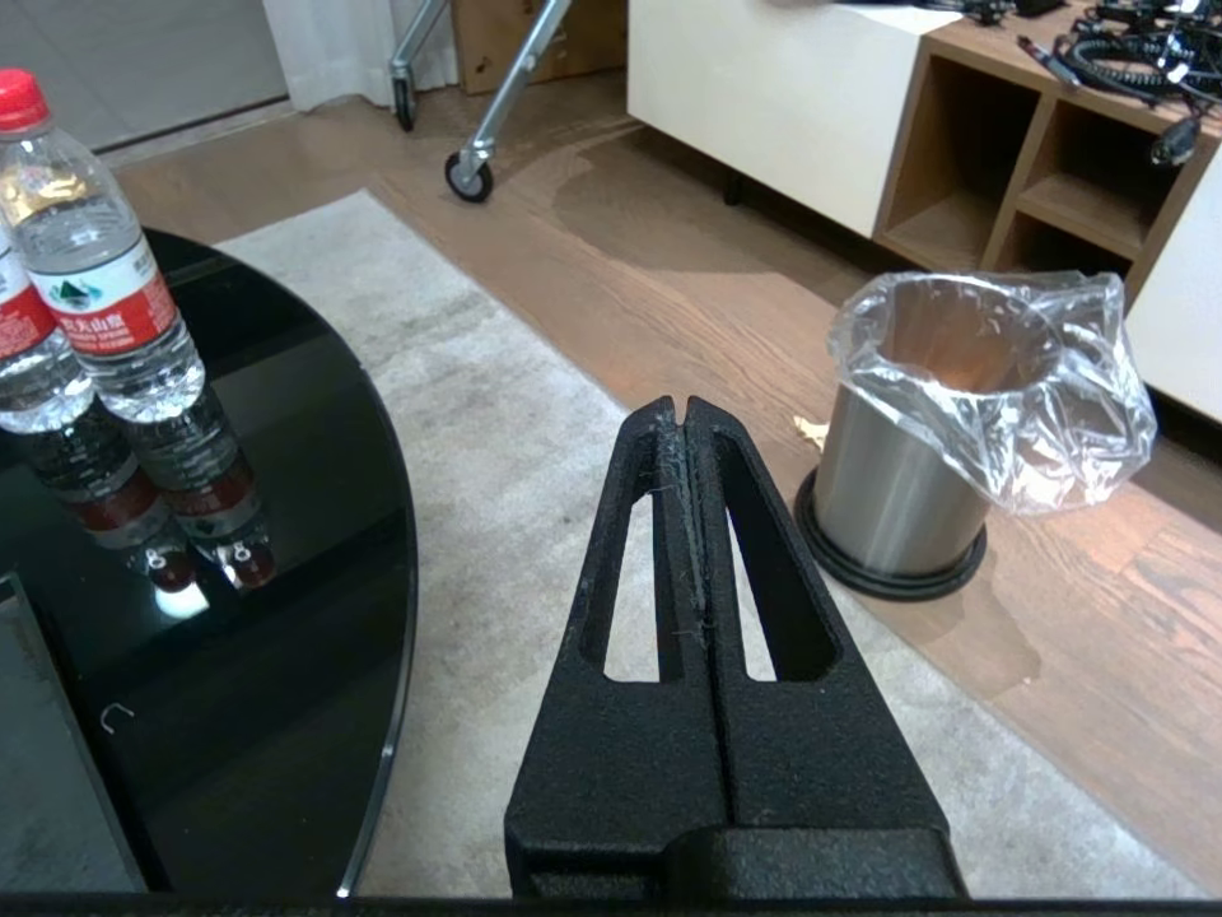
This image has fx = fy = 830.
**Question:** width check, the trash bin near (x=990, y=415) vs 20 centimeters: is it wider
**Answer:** yes

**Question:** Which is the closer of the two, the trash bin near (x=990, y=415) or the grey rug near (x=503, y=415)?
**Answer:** trash bin

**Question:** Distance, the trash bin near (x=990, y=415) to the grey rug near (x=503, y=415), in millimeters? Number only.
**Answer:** 671

